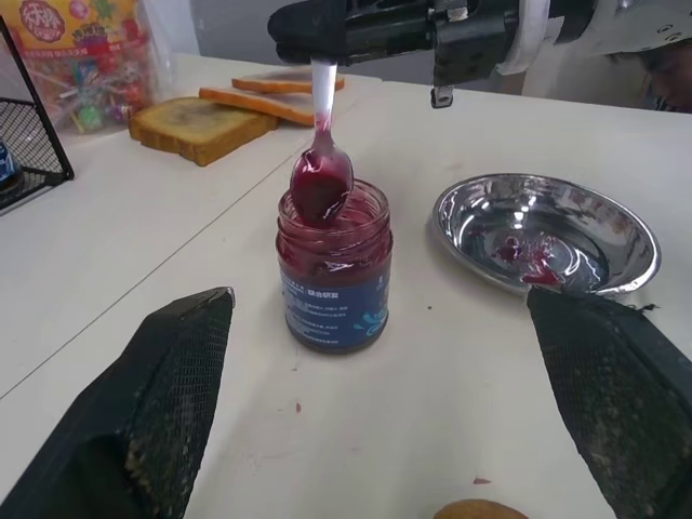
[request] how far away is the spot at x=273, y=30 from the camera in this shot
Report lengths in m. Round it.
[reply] About 0.18 metres.
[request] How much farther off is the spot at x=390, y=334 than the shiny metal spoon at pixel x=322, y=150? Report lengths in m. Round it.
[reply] About 0.06 metres.
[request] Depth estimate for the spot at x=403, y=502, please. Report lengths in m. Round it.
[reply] About 0.17 metres.
